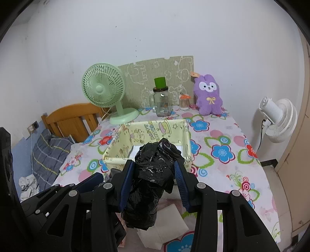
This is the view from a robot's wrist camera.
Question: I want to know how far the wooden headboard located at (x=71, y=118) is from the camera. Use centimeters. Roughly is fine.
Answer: About 83 cm.

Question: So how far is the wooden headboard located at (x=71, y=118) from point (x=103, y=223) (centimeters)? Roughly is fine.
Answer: About 105 cm.

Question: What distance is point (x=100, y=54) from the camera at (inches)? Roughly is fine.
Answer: About 22 in.

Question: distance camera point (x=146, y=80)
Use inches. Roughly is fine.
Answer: About 25 in.

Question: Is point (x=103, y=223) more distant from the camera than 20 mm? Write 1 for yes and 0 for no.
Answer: 1

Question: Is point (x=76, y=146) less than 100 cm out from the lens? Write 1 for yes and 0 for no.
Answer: 1

